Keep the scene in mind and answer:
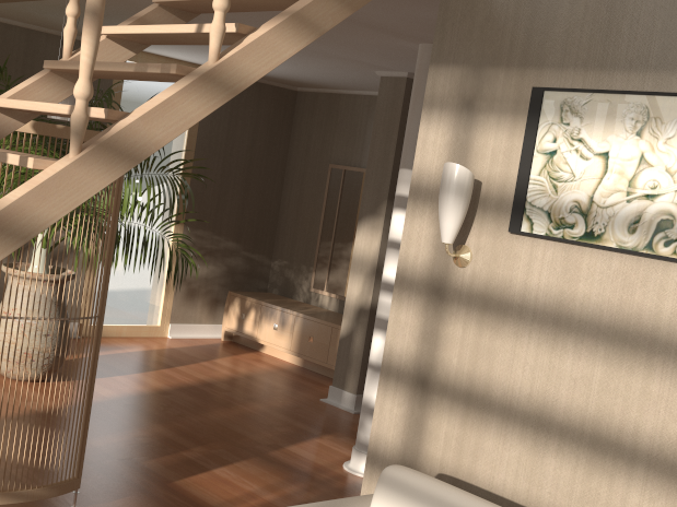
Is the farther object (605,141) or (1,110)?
(1,110)

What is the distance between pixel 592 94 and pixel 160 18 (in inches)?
68.4

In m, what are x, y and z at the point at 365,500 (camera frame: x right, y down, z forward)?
(0.09, 0.80, 3.16)

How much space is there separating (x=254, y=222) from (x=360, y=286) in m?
2.36

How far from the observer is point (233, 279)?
8.94 m

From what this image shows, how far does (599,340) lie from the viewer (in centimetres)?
302

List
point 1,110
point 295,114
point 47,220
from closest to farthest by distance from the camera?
point 47,220 → point 1,110 → point 295,114

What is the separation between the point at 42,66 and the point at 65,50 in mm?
3979

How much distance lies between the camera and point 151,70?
299 cm

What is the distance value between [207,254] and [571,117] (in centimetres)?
590

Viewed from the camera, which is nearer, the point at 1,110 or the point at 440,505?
the point at 440,505

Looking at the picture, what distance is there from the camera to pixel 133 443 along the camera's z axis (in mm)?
5303

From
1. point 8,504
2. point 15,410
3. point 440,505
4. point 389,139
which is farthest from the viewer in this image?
point 389,139

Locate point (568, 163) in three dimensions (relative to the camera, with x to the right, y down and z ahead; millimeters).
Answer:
(731, -288, 3122)

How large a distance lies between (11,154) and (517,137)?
1634mm

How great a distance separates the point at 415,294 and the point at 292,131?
18.9ft

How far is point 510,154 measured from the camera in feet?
10.8

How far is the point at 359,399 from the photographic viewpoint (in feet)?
22.6

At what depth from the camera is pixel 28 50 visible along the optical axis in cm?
721

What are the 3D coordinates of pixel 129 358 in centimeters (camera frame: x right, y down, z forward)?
(-160, 81, 740)

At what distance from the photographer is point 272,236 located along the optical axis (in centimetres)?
919

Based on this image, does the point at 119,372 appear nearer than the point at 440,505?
No

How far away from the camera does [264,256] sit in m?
9.15
